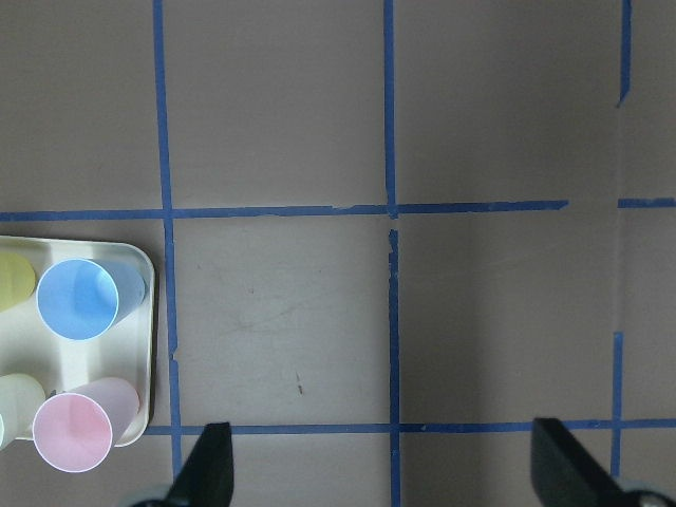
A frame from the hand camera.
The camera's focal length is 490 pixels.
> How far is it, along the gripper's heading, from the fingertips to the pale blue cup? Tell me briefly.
34.1 cm along the approach axis.
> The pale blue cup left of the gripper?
yes
